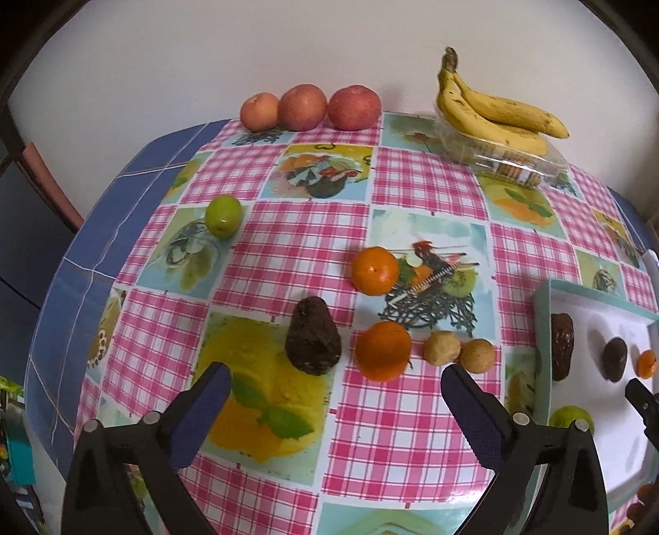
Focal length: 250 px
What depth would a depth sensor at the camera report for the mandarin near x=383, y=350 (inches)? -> 5.7 in.
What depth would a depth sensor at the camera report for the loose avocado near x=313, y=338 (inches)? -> 6.2 in.
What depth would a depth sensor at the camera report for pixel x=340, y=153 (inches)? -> 11.4 in.
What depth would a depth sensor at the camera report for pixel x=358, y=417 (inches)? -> 6.2 in.
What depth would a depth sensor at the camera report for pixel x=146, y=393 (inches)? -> 6.7 in.
